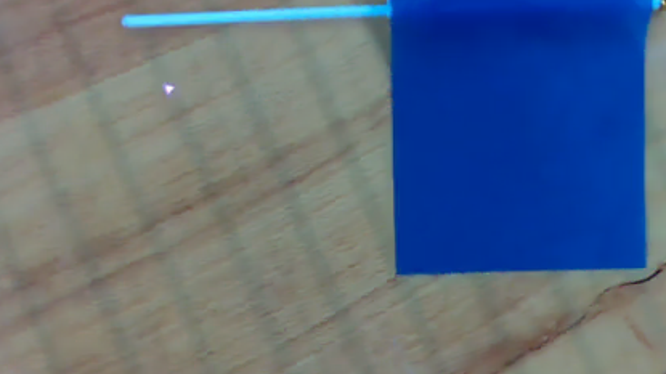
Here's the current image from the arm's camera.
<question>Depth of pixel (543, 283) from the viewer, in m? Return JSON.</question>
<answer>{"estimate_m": 0.372}</answer>
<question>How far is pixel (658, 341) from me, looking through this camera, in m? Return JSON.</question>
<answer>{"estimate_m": 0.365}</answer>
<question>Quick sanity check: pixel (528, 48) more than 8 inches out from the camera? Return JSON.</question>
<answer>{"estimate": true}</answer>
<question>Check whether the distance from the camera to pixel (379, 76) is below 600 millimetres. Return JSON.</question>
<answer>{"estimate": true}</answer>
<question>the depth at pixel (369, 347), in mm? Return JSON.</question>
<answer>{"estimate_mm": 381}</answer>
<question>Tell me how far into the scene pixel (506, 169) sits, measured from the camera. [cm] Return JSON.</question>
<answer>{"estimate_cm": 37.5}</answer>
